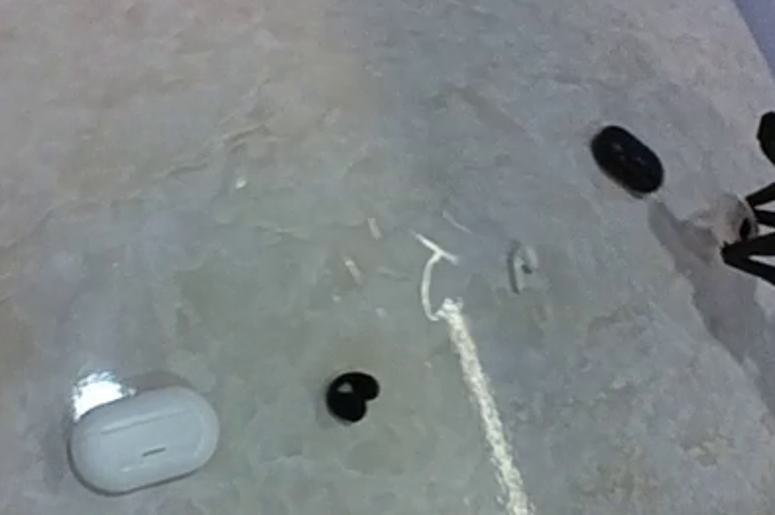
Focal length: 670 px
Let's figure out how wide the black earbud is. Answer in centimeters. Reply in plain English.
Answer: Looks like 2.6 cm.
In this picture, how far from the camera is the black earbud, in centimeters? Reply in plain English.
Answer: Around 33.7 cm.
